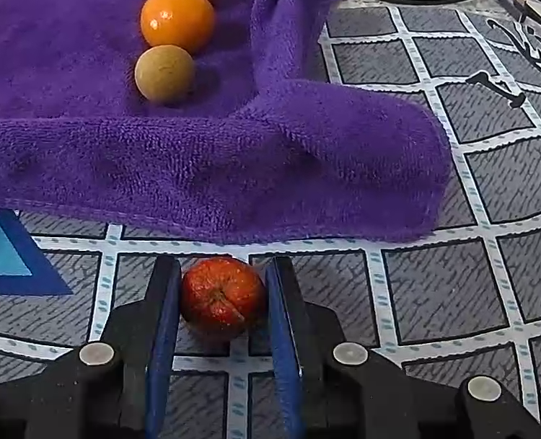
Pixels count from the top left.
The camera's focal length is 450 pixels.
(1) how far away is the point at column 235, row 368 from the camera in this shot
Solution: 12.0 cm
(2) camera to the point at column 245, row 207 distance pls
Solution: 13.7 cm
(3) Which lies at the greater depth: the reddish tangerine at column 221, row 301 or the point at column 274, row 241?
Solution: the point at column 274, row 241
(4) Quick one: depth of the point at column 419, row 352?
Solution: 12.1 cm
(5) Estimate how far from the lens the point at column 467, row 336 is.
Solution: 12.3 cm
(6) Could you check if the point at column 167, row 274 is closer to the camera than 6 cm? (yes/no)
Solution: no
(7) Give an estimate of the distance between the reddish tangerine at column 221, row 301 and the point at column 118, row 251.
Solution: 4.9 cm
